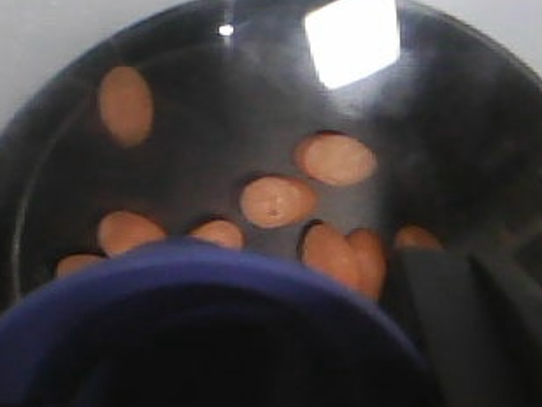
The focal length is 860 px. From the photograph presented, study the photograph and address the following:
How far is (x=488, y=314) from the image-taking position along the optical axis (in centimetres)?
10.2

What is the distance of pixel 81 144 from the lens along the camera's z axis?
27.2 cm

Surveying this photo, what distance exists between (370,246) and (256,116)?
0.059m

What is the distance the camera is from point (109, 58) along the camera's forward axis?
271 millimetres

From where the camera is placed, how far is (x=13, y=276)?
272 millimetres

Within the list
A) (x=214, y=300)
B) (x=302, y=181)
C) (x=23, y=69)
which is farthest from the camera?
(x=302, y=181)

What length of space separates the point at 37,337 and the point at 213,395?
0.064ft

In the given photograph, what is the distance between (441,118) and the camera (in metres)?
0.284

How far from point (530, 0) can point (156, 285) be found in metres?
0.250

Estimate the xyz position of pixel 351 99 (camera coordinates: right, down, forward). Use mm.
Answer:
(27, -34, 286)

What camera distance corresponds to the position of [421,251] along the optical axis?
11.2 cm

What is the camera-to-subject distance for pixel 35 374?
9.1 centimetres

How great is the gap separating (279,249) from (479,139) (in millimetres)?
74

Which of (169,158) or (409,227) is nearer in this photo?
(169,158)

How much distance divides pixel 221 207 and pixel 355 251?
1.86 inches

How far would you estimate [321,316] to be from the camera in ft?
0.306

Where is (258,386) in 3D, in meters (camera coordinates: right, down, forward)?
(-0.001, 0.019, 0.094)

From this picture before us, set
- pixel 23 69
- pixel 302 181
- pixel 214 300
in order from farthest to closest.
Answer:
pixel 302 181
pixel 23 69
pixel 214 300

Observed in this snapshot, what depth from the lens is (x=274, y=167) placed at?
29.0 cm

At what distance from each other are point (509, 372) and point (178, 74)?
199 mm

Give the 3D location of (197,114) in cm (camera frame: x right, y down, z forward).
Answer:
(-2.4, -2.9, 28.0)

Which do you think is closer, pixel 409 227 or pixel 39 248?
pixel 39 248

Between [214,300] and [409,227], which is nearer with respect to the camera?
[214,300]
